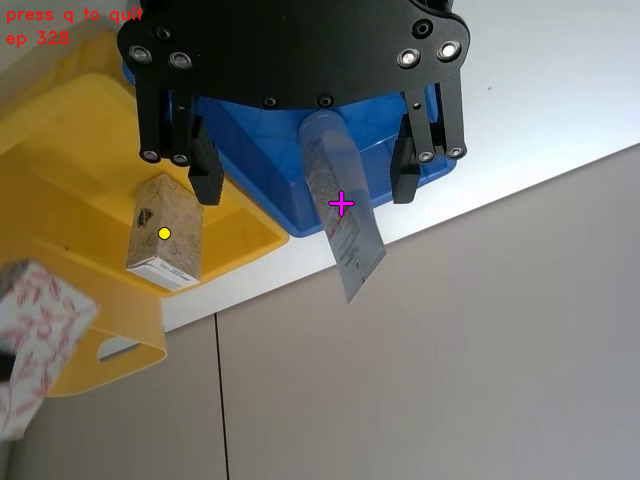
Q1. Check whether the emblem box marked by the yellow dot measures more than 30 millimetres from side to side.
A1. Yes

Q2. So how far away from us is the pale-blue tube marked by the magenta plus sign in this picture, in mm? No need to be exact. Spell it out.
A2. Two hundred sixty-seven millimetres

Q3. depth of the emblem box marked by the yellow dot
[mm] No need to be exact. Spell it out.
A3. Three hundred forty-four millimetres

